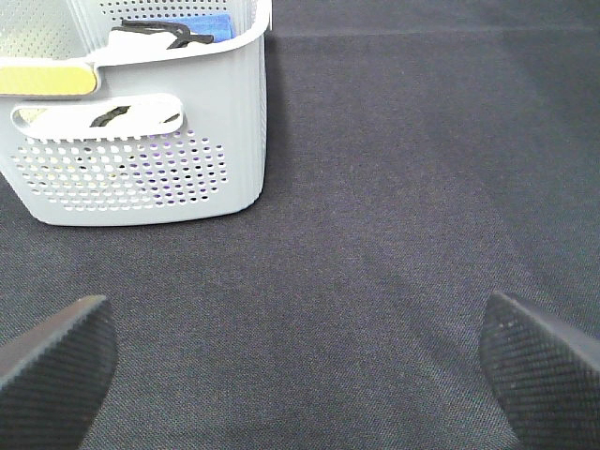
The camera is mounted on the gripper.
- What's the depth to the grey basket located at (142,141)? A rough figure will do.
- about 36 cm
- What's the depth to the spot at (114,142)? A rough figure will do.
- about 36 cm
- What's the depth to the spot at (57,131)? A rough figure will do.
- about 35 cm
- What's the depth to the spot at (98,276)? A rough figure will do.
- about 41 cm
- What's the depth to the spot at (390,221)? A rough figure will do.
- about 45 cm
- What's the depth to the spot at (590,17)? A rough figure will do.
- about 71 cm
